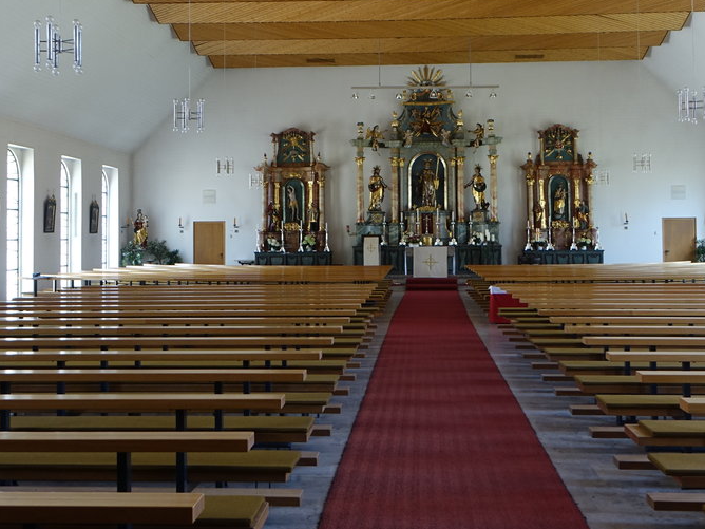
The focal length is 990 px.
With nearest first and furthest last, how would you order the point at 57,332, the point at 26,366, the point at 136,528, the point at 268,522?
the point at 136,528, the point at 268,522, the point at 26,366, the point at 57,332

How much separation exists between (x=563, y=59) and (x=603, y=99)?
1.34 meters

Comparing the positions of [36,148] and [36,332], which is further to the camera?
[36,148]

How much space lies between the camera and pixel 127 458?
316 centimetres

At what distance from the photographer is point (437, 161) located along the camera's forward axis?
75.5 ft

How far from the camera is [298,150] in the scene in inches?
903

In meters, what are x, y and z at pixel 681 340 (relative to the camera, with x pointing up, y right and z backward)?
(-0.43, 1.89, -5.74)

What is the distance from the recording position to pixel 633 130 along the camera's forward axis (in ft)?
74.7

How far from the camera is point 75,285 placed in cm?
1769

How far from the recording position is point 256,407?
13.7ft

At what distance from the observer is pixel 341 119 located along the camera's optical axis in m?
23.3

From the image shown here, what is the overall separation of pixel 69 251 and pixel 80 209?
946 millimetres

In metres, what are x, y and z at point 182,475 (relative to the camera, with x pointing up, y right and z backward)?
(-0.69, -0.56, -3.31)

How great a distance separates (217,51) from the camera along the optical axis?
2120cm

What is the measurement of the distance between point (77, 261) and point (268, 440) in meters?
15.7

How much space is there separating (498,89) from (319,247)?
5661mm

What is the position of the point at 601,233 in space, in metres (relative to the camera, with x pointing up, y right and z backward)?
(0.73, 5.79, -23.05)

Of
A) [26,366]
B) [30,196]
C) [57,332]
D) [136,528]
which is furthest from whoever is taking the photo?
[30,196]

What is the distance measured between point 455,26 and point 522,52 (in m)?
3.36

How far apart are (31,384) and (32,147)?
12.7m

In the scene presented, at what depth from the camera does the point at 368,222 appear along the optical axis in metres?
22.8

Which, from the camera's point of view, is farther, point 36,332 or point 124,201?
point 124,201

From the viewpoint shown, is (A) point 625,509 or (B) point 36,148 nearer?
(A) point 625,509
